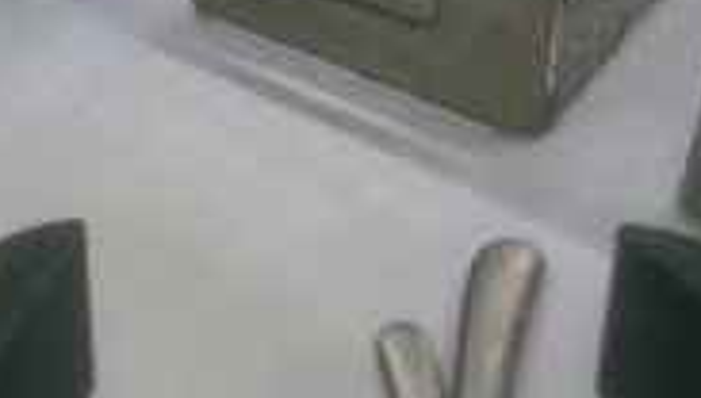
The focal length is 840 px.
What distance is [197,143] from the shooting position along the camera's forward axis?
0.900 ft

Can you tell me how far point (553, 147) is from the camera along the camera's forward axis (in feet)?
0.858

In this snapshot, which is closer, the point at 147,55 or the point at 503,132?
the point at 503,132

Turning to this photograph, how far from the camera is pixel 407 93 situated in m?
0.282

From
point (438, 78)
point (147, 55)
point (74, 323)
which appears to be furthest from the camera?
point (147, 55)

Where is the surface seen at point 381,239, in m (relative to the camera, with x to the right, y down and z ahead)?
(0.008, 0.012, 0.241)

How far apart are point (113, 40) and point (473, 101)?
14.6 cm

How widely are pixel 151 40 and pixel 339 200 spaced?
0.116m

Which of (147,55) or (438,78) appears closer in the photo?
(438,78)

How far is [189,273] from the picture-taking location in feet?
0.775

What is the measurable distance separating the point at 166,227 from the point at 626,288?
17.4 cm

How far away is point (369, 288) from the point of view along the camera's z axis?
0.751 ft

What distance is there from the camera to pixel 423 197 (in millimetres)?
251

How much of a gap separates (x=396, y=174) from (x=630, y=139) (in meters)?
0.071

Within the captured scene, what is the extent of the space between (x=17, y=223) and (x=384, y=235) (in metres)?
0.116

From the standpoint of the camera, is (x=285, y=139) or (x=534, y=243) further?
(x=285, y=139)

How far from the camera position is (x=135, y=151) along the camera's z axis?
10.78 inches

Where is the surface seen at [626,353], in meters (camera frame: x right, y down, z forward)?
(0.032, 0.018, 0.099)

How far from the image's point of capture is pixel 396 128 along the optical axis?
0.893 ft

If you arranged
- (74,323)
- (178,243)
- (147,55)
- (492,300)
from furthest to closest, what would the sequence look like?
1. (147,55)
2. (178,243)
3. (492,300)
4. (74,323)

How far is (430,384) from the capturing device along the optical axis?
0.671ft

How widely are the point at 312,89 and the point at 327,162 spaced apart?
37mm

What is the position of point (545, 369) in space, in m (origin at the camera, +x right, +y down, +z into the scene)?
(0.047, 0.042, 0.209)
